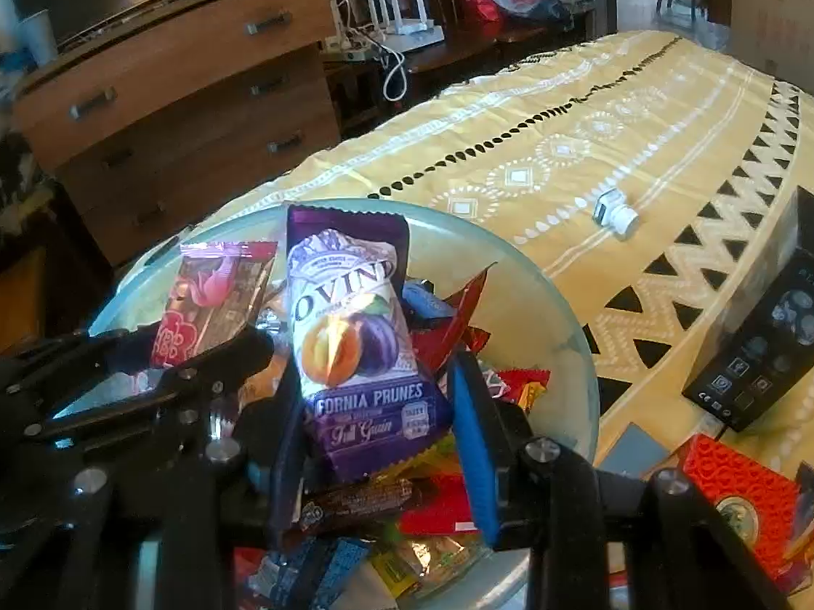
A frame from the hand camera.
(1) Let's figure out how wide the purple prune packet at (376,412) is. [mm]
Solution: 28
(2) Say the depth of the yellow bedspread at (708,146). [mm]
Solution: 556
(3) What distance is the purple prune packet at (376,412) from the camera at in mm?
Solution: 99
